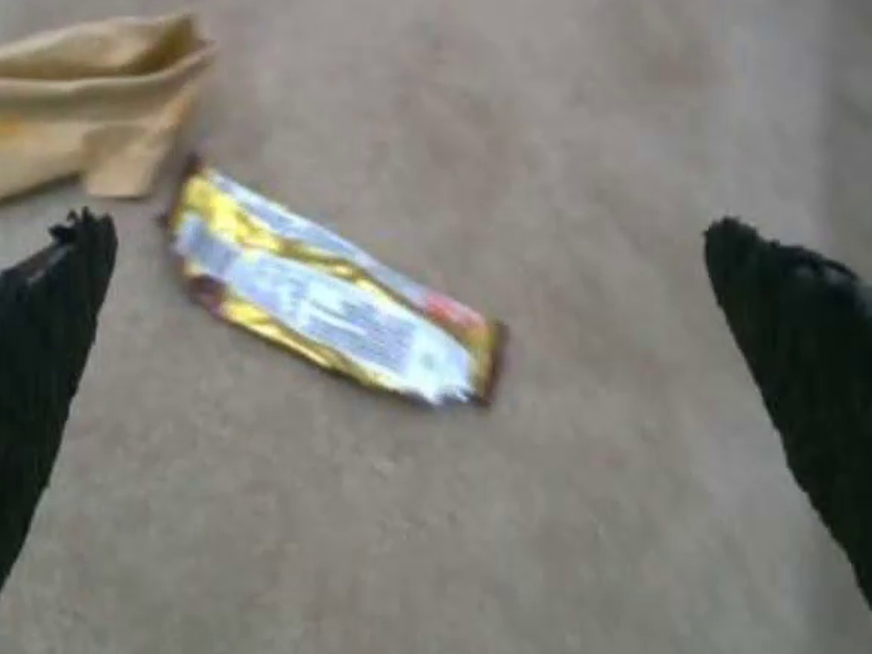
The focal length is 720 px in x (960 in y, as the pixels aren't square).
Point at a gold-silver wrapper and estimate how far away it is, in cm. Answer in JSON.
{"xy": [334, 295], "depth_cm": 40.9}
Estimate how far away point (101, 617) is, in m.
0.308
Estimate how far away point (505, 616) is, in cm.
34.2
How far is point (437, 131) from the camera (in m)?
0.514
